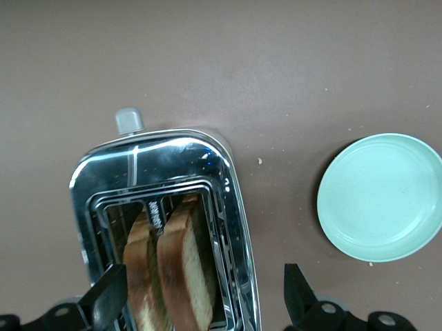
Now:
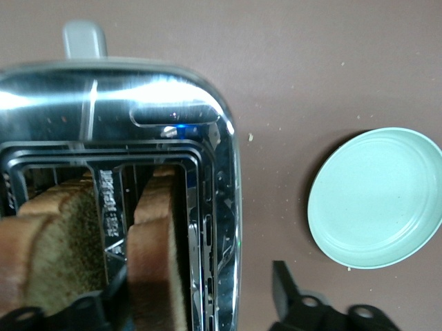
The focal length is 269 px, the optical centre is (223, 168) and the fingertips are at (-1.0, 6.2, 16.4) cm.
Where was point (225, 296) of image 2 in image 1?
[244, 281]
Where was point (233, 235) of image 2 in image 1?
[240, 235]
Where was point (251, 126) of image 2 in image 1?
[259, 152]
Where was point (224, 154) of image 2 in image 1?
[225, 181]
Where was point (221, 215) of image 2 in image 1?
[230, 222]
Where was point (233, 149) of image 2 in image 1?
[231, 176]
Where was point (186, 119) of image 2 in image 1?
[197, 162]
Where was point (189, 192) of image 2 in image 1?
[207, 210]
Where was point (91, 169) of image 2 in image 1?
[143, 202]
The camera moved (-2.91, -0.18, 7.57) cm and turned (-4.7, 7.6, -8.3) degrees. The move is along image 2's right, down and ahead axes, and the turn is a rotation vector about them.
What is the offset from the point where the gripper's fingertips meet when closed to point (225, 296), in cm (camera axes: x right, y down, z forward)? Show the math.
In image 1: (244, 281)
Lens distortion: small
Without the rotation = (244, 281) rotated by (4.7, -7.6, 8.3) degrees = (194, 255)
Disparity in y = 255 - 296 = -41 px
Pixels from centre = 255 - 168 = 87 px
Depth = (focal length × move down - pixels from centre × move ahead) / disparity = (269 × (-0.18) - 87 × 7.57) / (-41) = (-48.42 - 658.59) / (-41) = -707.01 / (-41) = 17.2 cm
Right of the camera = (x - centre x) × depth / focal length = (225 - 223) × 17.2 / 269 = 0.1 cm
Down from the camera = (y - centre y) × depth / focal length = (296 - 168) × 17.2 / 269 = 8.2 cm
Offset = (right, down, depth) - fingertips = (0.1, 8.2, 17.2) - (-1.0, 6.2, 16.4) = (1.1, 2.0, 0.8) cm
Between the fingers? no
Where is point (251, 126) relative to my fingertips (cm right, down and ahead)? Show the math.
In image 1: (259, 152)
Lens distortion: small
Without the rotation = (259, 152) rotated by (4.7, -7.6, 8.3) degrees = (227, 133)
Disparity in x = 227 - 251 = -24 px
Pixels from centre = 227 - 223 = 4 px
Depth = (focal length × move right - pixels from centre × move ahead) / disparity = (269 × (-2.91) - 4 × 7.57) / (-24) = (-782.79 - 30.28) / (-24) = -813.07 / (-24) = 33.9 cm
Right of the camera = (x - centre x) × depth / focal length = (251 - 223) × 33.9 / 269 = 3.5 cm
Down from the camera = (y - centre y) × depth / focal length = (126 - 168) × 33.9 / 269 = -5.3 cm
Offset = (right, down, depth) - fingertips = (3.5, -5.3, 33.9) - (-1.0, 6.2, 16.4) = (4.5, -11.5, 17.5) cm
Between the fingers? no
